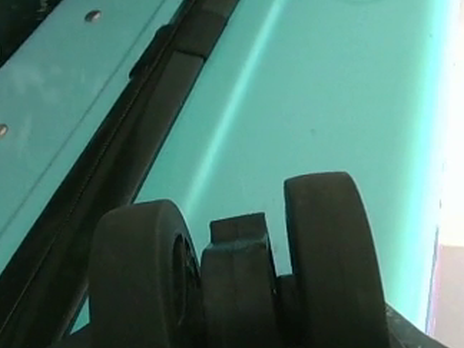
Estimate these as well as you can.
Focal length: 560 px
Query: In the picture, if the round wheel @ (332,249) slid a little to the right, would the sideways gap between the round wheel and the luggage widen?
[1] yes
[2] no
Result: 1
Query: Which side of the round wheel, left or right as the camera sees it, would you poke so that it slides closer to the luggage?
[1] left
[2] right
Result: 2
Query: Under the convention that brightness falls off with distance from the lens in a depth image, which object shows up more brightly, the luggage or the round wheel?
[1] the luggage
[2] the round wheel
Result: 2
